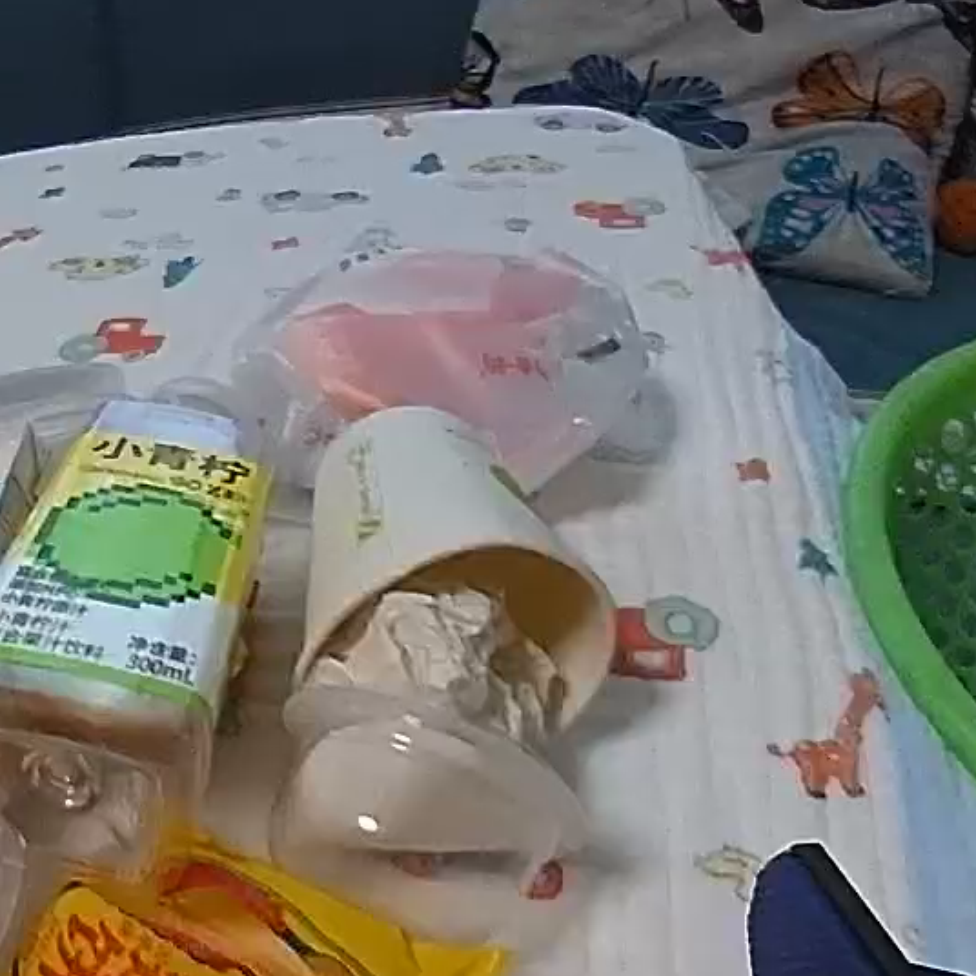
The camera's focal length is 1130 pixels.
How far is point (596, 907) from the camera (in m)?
0.238
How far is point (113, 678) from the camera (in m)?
0.203
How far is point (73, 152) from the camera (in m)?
0.657
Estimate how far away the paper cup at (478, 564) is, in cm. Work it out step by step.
Real size ≈ 6.9 cm
Edge pixels: (311, 538), (603, 585)
Size in pixels = √((603 - 311)² + (585 - 538)²) = 296 px
Depth = focal length · real size / size in pixels = 1130 · 6.9 / 296 = 26.3 cm
